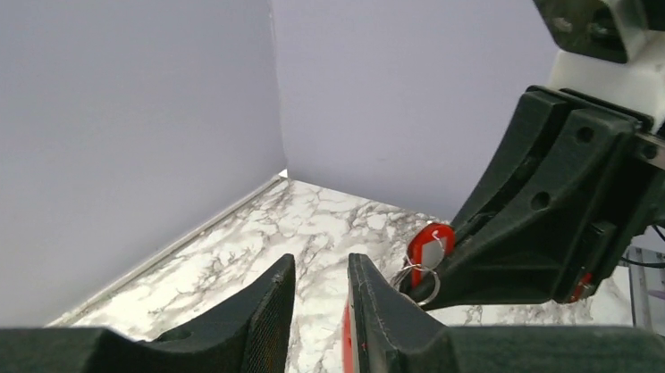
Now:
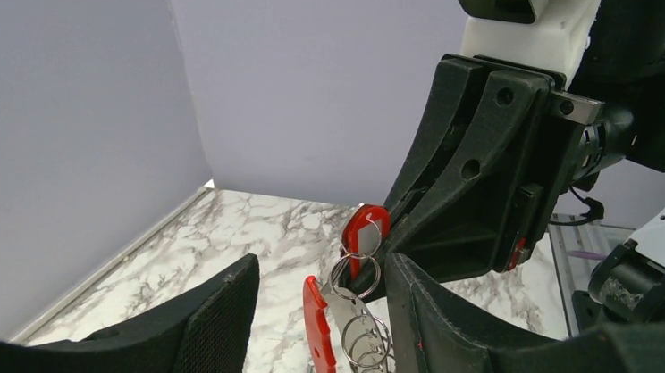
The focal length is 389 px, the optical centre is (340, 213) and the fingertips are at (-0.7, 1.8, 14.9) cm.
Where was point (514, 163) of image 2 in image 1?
[586, 200]
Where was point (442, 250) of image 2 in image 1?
[503, 273]
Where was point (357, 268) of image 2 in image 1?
[418, 278]
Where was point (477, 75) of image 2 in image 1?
[559, 111]
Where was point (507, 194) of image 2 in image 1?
[576, 229]
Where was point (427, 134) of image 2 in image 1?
[502, 161]
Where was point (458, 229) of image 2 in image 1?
[522, 256]
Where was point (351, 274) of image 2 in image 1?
[412, 283]
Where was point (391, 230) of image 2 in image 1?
[455, 249]
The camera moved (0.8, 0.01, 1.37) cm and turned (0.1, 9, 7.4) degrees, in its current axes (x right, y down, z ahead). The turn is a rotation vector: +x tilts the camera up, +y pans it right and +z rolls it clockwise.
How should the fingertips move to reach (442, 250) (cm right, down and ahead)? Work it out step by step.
Match in image 1: (503, 273)
Lens distortion: small
With the camera's turn undone = (503, 273) rotated by (-0.1, -9, -7.4) degrees = (441, 254)
Shift in y = 254 - 250 = 4 px, too small to triangulate
Depth ~ 19.8 cm
Right of the camera = (x - centre x) * depth / focal length = (442 - 340) * 19.8 / 389 = 5.2 cm
Down from the camera = (y - centre y) * depth / focal length = (250 - 213) * 19.8 / 389 = 1.9 cm
From the fingertips = (right, down, depth) - fingertips = (5.2, 1.9, 19.8) - (-0.7, 1.8, 14.9) = (5.9, 0.1, 4.9) cm
Between the fingers? no
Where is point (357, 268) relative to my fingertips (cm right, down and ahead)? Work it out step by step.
Match in image 1: (418, 278)
Lens distortion: small
With the camera's turn undone = (418, 278) rotated by (-0.1, -9, -7.4) degrees = (364, 271)
Shift in x = 364 - 357 = 7 px, too small to triangulate
Depth ~ 17.8 cm
Right of the camera = (x - centre x) * depth / focal length = (357 - 340) * 17.8 / 389 = 0.8 cm
Down from the camera = (y - centre y) * depth / focal length = (268 - 213) * 17.8 / 389 = 2.5 cm
From the fingertips = (right, down, depth) - fingertips = (0.8, 2.5, 17.8) - (-0.7, 1.8, 14.9) = (1.5, 0.7, 2.9) cm
Between the fingers? no
